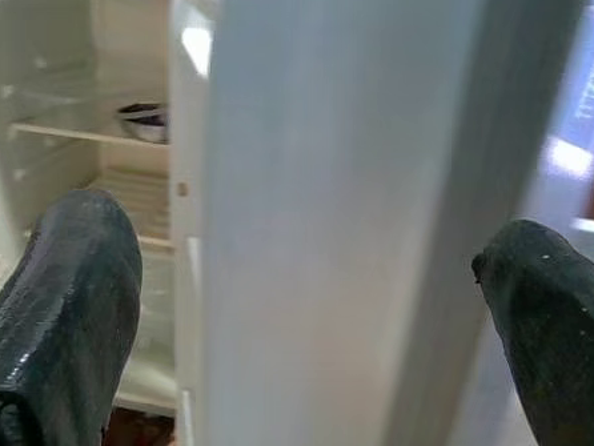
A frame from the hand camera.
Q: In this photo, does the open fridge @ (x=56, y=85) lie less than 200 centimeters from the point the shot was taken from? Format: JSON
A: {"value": true}
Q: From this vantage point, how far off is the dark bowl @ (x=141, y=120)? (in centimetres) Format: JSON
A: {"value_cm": 75.0}
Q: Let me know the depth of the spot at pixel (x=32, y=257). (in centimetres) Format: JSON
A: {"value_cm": 7.7}
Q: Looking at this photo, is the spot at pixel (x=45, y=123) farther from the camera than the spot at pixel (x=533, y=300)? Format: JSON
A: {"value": true}
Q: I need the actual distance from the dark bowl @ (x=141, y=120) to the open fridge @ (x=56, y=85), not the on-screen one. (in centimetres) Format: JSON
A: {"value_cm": 22.7}
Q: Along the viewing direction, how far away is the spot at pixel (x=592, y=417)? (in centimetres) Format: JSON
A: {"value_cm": 7.2}
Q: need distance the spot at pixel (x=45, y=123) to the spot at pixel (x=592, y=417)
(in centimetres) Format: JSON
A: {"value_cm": 82.1}
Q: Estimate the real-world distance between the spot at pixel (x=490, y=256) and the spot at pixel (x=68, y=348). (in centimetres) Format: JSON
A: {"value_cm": 7.7}
